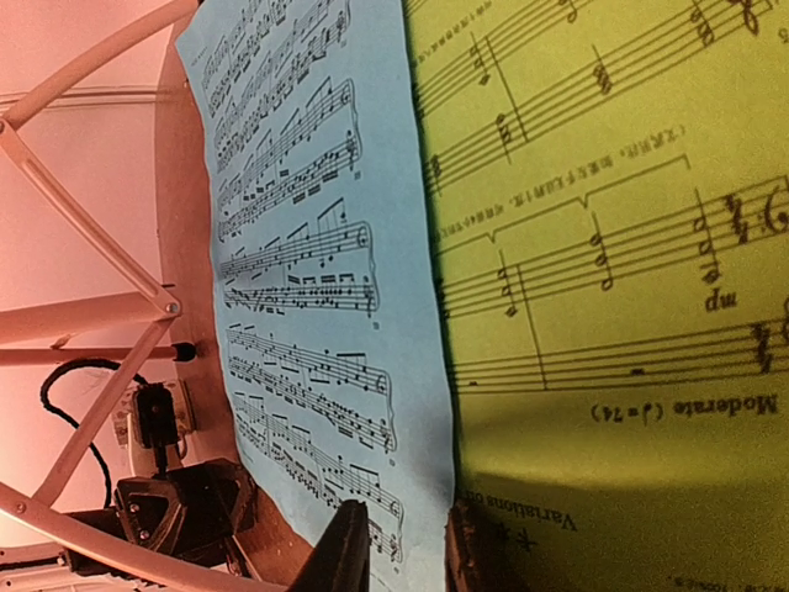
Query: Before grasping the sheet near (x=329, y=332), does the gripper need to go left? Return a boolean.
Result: true
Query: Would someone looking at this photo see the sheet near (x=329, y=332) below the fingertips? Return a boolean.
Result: False.
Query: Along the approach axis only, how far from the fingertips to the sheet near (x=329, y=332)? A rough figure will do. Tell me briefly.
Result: Roughly 5cm.
